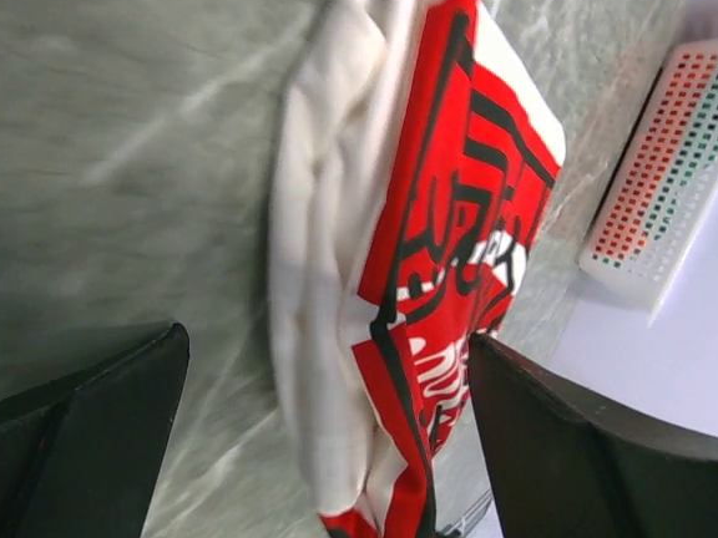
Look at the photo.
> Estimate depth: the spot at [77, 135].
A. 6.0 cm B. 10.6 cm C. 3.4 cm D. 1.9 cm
B.
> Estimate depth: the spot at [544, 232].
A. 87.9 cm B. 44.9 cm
B.
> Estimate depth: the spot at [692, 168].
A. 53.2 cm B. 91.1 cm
A.
